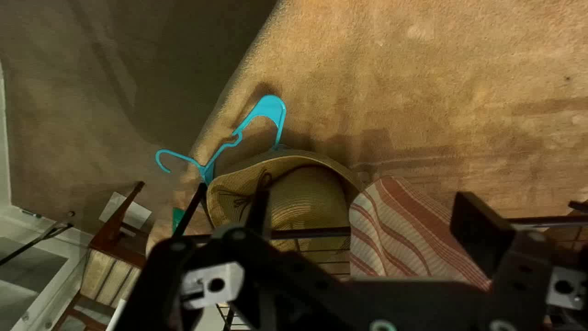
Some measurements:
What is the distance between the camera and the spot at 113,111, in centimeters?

113.6 cm

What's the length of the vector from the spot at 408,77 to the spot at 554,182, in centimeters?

32.3 cm

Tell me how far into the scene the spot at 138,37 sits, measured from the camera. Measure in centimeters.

96.9 cm

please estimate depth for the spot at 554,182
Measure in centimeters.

57.0 cm

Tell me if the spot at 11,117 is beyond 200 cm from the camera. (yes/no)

No

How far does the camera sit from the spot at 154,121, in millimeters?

1142 mm

